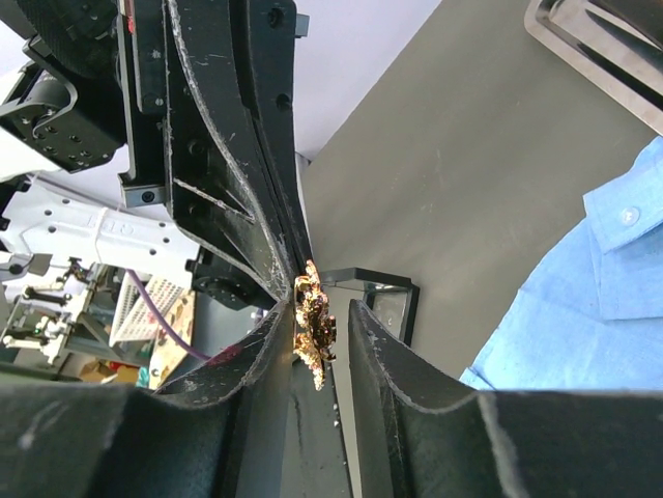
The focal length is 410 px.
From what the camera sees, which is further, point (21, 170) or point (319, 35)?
point (319, 35)

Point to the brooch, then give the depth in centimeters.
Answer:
(314, 330), 13.4 centimeters

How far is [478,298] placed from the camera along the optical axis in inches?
13.03

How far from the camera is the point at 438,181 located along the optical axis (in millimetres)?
419

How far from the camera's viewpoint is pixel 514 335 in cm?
29.2

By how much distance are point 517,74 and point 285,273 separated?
351mm

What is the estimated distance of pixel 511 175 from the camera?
0.35 metres

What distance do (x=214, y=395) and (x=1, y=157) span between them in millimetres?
335

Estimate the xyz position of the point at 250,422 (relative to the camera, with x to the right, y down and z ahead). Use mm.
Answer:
(-12, 26, 61)

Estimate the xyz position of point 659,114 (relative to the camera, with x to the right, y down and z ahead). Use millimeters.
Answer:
(213, -89, 260)

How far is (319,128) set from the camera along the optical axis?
72.4 cm

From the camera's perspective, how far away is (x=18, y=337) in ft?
8.77

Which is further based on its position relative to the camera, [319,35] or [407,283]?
[319,35]

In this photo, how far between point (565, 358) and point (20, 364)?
5.75 metres

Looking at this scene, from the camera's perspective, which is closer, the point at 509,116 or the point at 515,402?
the point at 515,402

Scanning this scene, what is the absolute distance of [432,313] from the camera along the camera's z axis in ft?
1.19

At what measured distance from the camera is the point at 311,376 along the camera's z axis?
462 mm

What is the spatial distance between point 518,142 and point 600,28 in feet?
0.34
